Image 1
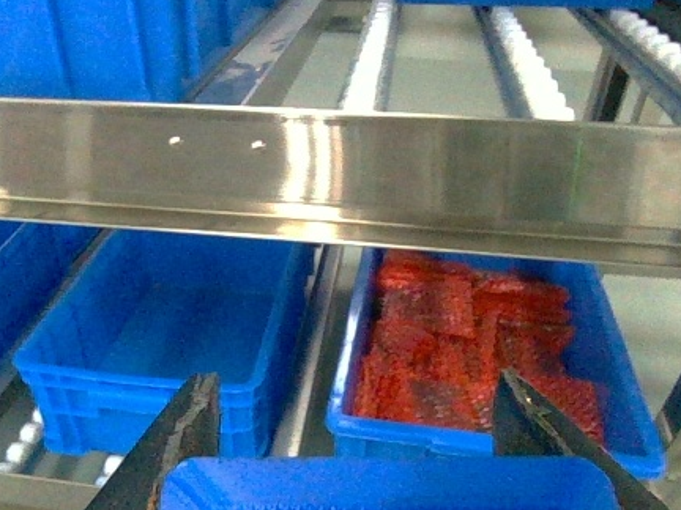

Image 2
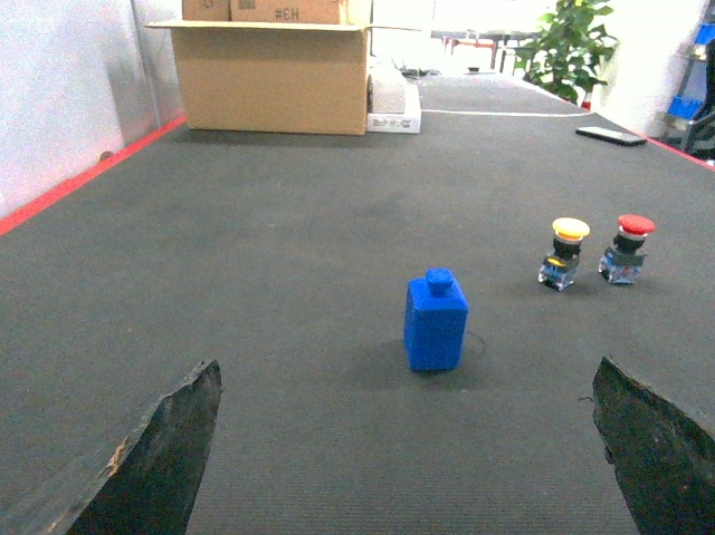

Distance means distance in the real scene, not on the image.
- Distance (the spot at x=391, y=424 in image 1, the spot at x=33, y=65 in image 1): 49.7 cm
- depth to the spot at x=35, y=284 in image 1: 111.0 cm
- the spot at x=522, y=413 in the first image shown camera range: 7.8 cm
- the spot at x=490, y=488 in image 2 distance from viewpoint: 32.0 cm
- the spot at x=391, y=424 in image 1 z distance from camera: 70.3 cm
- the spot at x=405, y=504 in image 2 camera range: 30.9 cm
